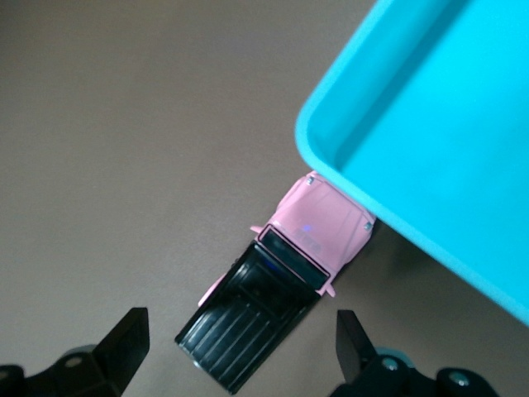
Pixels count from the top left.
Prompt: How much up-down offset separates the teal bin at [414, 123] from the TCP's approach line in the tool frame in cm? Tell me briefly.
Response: 10.0 centimeters up relative to the gripper axis.

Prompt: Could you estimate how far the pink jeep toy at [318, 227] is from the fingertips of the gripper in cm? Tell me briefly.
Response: It measures 5.9 centimeters.

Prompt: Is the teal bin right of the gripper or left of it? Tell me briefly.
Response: Right, no doubt.

